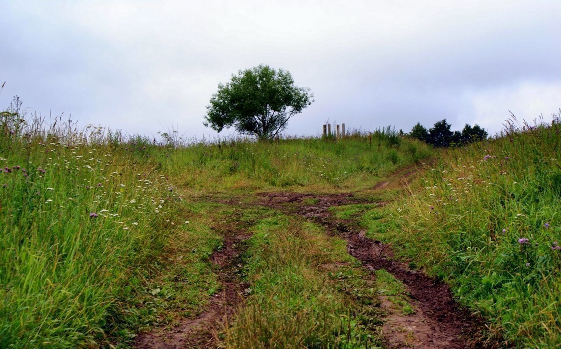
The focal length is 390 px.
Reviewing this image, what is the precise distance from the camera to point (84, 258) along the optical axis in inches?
160

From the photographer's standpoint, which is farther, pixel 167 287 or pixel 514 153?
pixel 514 153

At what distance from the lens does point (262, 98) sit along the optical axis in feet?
123

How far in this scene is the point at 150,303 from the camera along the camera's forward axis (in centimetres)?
439

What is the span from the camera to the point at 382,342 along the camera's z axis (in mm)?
3482

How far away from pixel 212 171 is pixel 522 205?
1148 cm

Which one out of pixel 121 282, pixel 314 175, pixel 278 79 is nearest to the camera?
pixel 121 282

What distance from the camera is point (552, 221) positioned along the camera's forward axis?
4809 mm

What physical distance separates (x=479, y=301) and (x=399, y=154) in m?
18.1

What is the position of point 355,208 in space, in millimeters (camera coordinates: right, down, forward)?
(1823, 839, 9578)

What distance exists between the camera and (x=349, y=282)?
195 inches

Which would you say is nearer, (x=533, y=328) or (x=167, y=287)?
(x=533, y=328)

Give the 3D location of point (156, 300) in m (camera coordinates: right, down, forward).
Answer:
(-1.41, 1.44, 4.46)

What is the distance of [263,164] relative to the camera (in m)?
16.1

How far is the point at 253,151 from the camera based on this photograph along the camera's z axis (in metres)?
17.2

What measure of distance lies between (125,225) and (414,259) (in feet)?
13.5

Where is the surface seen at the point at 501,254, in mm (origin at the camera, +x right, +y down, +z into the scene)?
(2498, 911, 4445)

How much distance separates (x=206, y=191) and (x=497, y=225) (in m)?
9.86

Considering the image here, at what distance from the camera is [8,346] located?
283 centimetres

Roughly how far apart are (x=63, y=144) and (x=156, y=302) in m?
4.69

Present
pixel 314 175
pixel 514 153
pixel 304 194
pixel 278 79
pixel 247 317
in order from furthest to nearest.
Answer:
pixel 278 79, pixel 314 175, pixel 304 194, pixel 514 153, pixel 247 317

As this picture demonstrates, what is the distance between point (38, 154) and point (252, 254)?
3.76 meters

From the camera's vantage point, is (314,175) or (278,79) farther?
(278,79)
